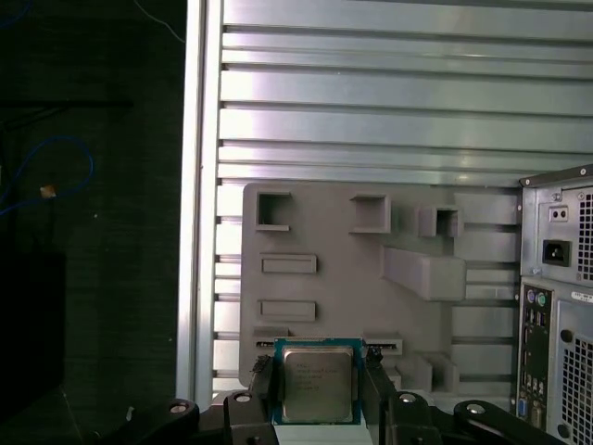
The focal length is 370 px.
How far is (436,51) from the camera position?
1.262ft

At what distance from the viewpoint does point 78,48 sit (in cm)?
121.7

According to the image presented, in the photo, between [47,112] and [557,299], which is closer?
[557,299]

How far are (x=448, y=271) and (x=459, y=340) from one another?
190 mm

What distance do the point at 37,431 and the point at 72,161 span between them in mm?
920

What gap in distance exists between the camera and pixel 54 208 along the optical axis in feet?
3.995

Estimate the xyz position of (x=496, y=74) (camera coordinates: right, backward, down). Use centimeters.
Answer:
(21.4, -38.6, -16.3)

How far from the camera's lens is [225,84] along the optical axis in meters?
0.382

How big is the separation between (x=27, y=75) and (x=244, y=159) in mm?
1263

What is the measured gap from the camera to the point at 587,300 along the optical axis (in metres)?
0.292

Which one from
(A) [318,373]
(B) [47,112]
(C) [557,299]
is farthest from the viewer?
(B) [47,112]

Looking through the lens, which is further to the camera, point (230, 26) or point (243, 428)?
point (230, 26)

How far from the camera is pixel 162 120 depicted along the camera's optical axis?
47.92 inches

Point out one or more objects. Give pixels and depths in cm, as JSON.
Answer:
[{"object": "cpu", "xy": [317, 391], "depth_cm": 14.5}]

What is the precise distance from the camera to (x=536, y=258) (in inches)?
14.66

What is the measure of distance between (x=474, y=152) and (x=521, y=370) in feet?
0.754

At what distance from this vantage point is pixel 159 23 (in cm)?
121.2

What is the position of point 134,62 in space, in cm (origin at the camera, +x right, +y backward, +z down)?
(-53.6, -121.6, -55.1)
